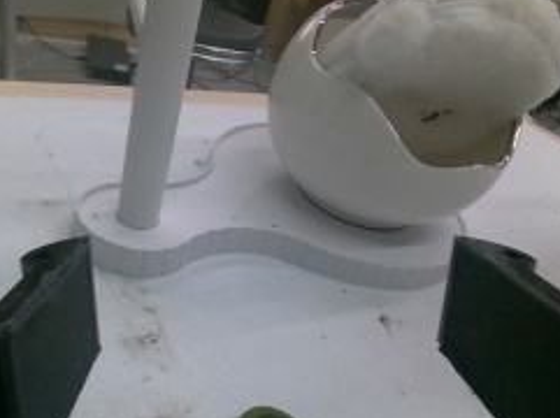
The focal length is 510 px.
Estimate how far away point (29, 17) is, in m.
1.75
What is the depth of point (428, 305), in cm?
27.2
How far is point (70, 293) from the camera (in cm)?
8.9
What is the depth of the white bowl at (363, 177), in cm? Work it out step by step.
True size ≈ 12.4 cm
Edges: (289, 49), (466, 206)
Apparent size = √((466 - 289)² + (206 - 49)²) = 237 px
Distance from the camera = focal length · true size / apparent size = 510 · 12.4 / 237 = 26.7 cm
